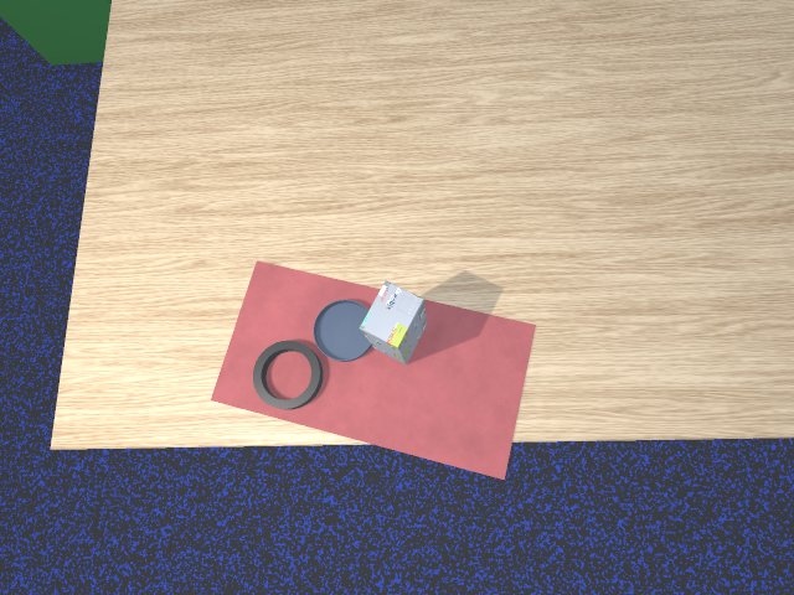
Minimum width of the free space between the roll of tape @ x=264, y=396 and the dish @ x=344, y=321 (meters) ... 0.01
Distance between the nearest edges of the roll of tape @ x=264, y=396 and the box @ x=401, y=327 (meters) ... 0.08
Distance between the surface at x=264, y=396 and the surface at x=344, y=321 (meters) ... 0.16
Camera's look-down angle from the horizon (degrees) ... 75
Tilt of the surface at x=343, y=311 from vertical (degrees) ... 89
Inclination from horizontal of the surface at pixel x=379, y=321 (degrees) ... 0
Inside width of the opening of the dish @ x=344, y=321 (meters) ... 0.09
